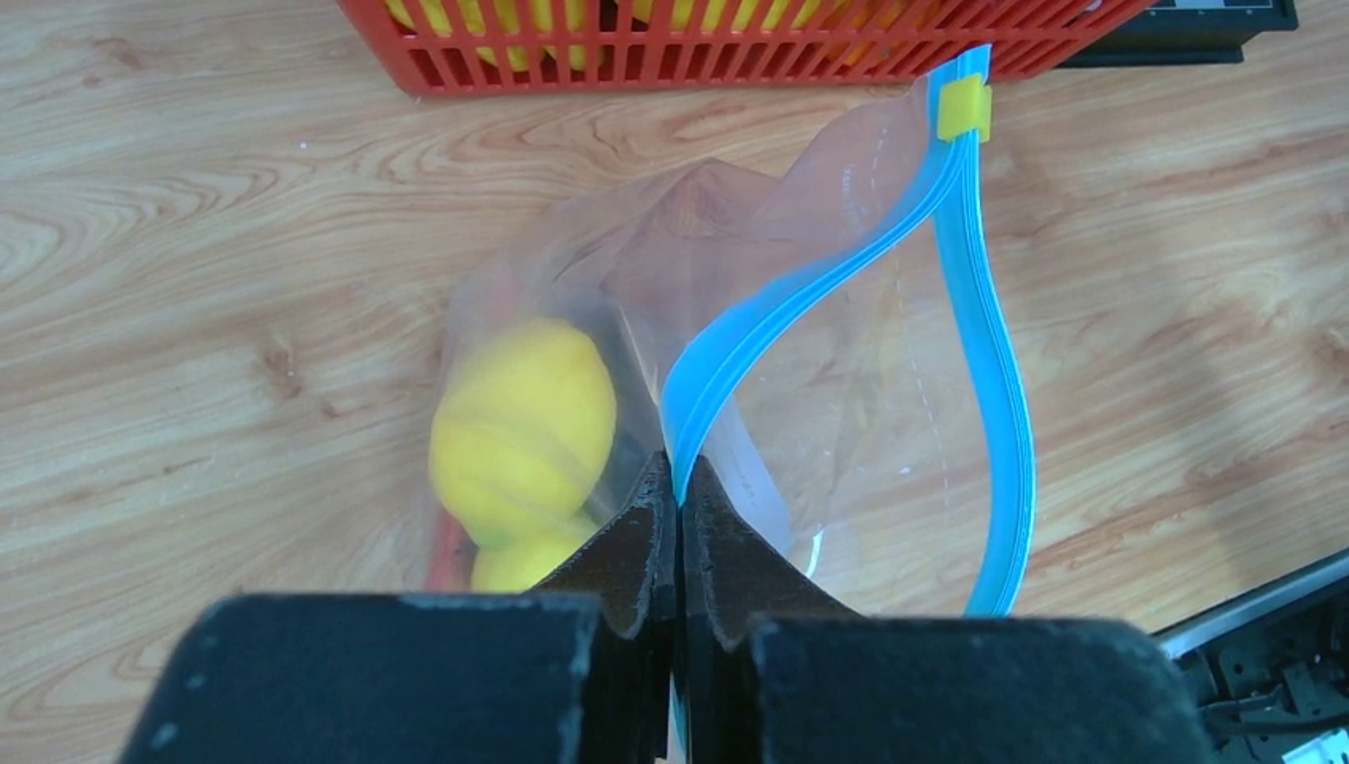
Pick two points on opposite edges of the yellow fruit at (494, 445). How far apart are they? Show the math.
True span ≈ 7.8 cm
Edges: (429, 478), (612, 387)
Span in the image = √((612 − 429)² + (478 − 387)²) = 204 px
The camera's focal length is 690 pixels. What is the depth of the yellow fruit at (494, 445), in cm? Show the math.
Depth = focal length × true span ÷ span in the image = 690 × 7.8 ÷ 204 = 26.4 cm
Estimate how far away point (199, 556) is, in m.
0.322
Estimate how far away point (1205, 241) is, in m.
0.442
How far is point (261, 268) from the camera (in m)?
0.342
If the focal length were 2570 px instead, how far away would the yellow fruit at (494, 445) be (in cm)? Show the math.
Depth = focal length × true span ÷ span in the image = 2570 × 7.8 ÷ 204 = 98.3 cm
